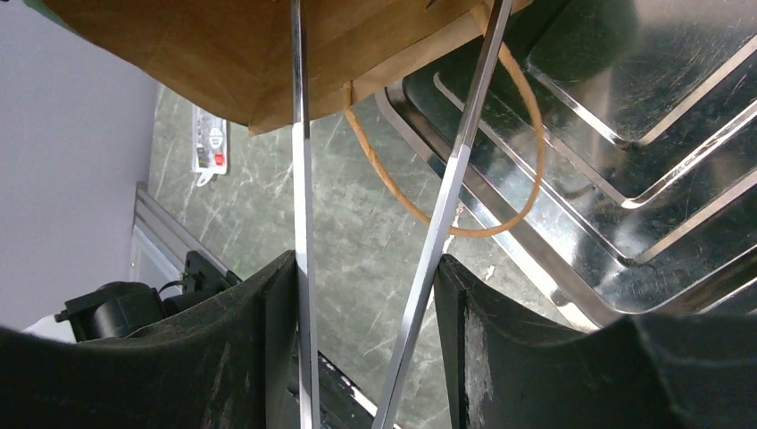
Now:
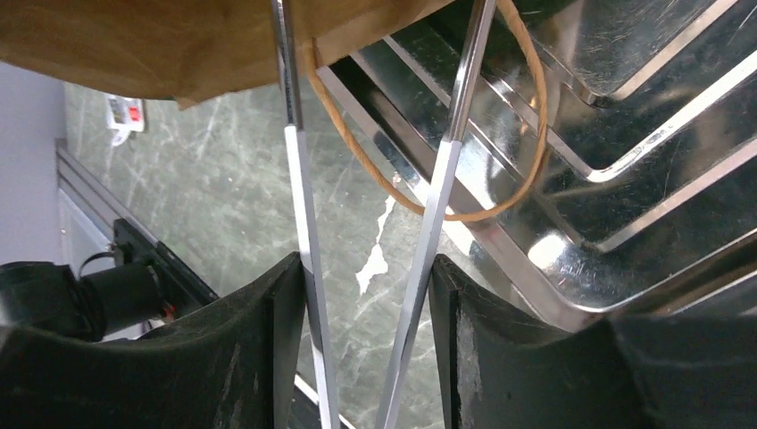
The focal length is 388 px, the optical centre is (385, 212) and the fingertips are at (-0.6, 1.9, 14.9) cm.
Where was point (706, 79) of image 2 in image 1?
[710, 129]
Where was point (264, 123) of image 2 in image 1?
[341, 166]
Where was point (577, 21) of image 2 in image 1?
[607, 88]
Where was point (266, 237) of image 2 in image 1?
[336, 263]
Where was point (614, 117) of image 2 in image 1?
[641, 158]
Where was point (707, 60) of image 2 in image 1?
[710, 115]
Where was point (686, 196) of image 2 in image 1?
[703, 217]
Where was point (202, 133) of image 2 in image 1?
[281, 175]
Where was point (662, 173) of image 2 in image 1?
[683, 200]
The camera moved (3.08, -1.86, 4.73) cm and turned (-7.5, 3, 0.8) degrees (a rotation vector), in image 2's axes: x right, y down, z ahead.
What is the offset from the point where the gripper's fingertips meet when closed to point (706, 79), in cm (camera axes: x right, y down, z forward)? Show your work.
In image 1: (710, 129)
Lens distortion: small, but there's too little parallax to triangulate reliably
Depth by eye ≈ 13.6 cm
Right of the camera ≈ 11.4 cm
Down from the camera ≈ -4.7 cm
From the fingertips = (right, down, depth) - fingertips = (11.4, -4.7, 13.6) - (-0.6, 1.9, 14.9) = (12.0, -6.6, -1.3) cm
Between the fingers? no
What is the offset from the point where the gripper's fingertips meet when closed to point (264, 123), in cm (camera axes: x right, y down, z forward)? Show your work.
In image 1: (341, 166)
Lens distortion: small
Without the rotation = (341, 166) rotated by (7.5, -3, -0.8) degrees = (318, 114)
Disparity in x = 318 - 264 = 54 px
Pixels from centre = 318 - 385 = -67 px
Depth = (focal length · move right - pixels from centre · move ahead) / disparity = (388 · 3.08 - (-67) · 4.73) / 54 = (1195.04 - (-316.91)) / 54 = 1511.95 / 54 = 28.0 cm
Right of the camera = (x - centre x) · depth / focal length = (264 - 385) · 28.0 / 388 = -8.7 cm
Down from the camera = (y - centre y) · depth / focal length = (123 - 212) · 28.0 / 388 = -6.4 cm
From the fingertips = (right, down, depth) - fingertips = (-8.7, -6.4, 28.0) - (-0.6, 1.9, 14.9) = (-8.1, -8.3, 13.1) cm
Between the fingers? no
